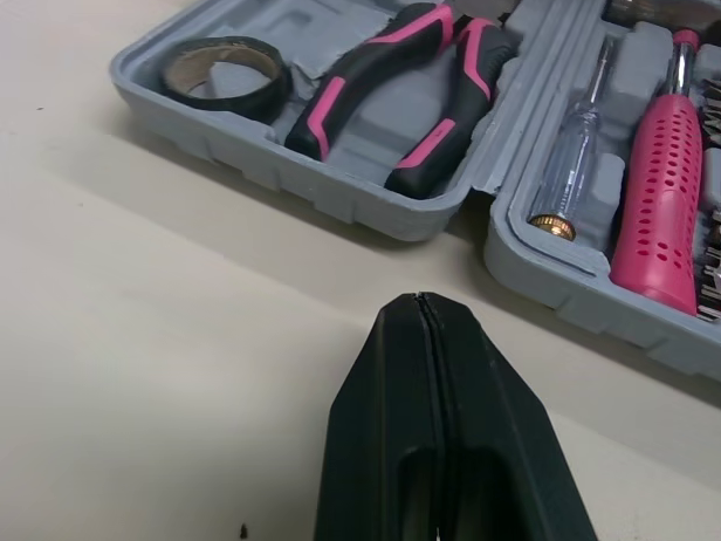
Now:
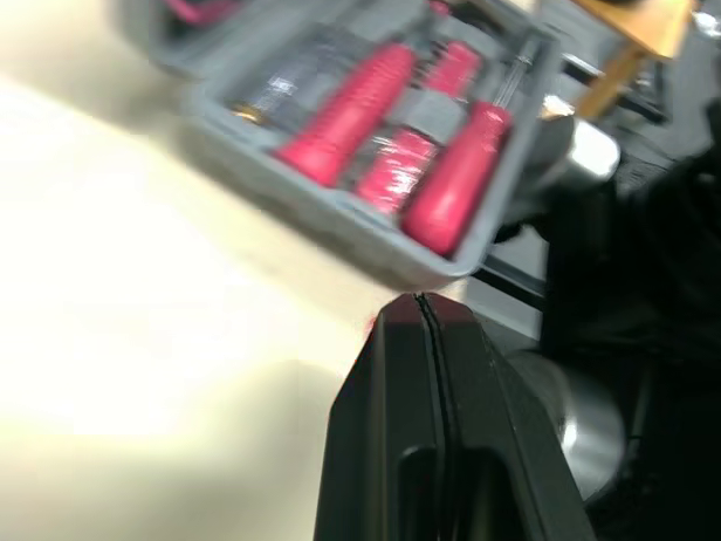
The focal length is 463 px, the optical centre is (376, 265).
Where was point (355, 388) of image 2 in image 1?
on the gripper
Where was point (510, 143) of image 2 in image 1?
out of view
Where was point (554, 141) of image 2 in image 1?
out of view
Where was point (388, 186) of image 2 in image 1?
out of view
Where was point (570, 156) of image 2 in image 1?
out of view
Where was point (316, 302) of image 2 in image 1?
out of view
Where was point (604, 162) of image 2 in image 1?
out of view
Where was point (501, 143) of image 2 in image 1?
out of view
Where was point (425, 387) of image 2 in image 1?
on the gripper
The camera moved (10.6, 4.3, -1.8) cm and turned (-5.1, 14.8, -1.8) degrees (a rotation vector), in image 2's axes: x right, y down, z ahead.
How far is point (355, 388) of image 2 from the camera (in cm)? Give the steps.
Match in image 1: it moves with the camera, so can't triangulate
Estimated depth ≈ 6.9 cm
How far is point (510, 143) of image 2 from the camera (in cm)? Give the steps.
Match in image 1: out of view, so can't triangulate
Estimated depth ≈ 21.5 cm
